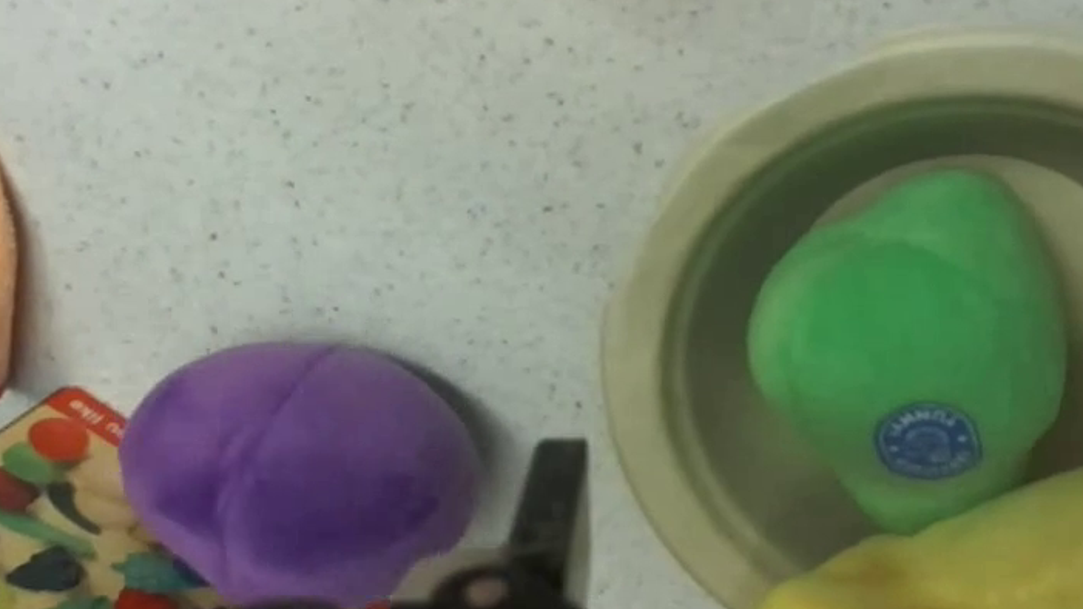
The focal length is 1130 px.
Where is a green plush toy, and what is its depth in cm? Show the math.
Position in the image: (904, 318)
Opposite edges: (792, 423), (1054, 282)
Span in pixels = √((1054 - 792)² + (423 - 282)²) = 298 px
Physical span ≈ 5.6 cm
Distance = focal length · physical span / span in pixels = 1130 · 5.6 / 298 = 21.2 cm
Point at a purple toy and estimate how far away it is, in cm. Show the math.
Position in the image: (295, 454)
Opposite edges: (123, 467), (476, 481)
Span in pixels = √((476 - 123)² + (481 - 467)²) = 353 px
Physical span ≈ 7.9 cm
Distance = focal length · physical span / span in pixels = 1130 · 7.9 / 353 = 25.3 cm
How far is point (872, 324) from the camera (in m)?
0.203
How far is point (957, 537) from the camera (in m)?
0.190
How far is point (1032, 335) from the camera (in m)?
0.205
